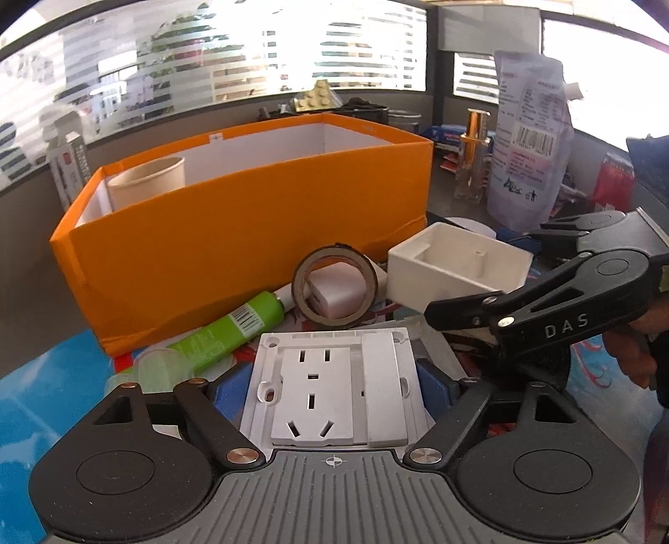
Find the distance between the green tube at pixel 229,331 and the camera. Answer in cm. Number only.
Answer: 18.9
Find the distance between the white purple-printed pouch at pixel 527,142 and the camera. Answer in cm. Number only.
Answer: 26.3
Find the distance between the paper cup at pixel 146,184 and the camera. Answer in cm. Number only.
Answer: 20.8
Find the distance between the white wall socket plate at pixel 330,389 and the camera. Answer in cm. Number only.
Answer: 12.8
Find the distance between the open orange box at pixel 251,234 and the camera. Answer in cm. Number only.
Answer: 18.8
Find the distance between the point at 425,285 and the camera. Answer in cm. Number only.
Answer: 18.9
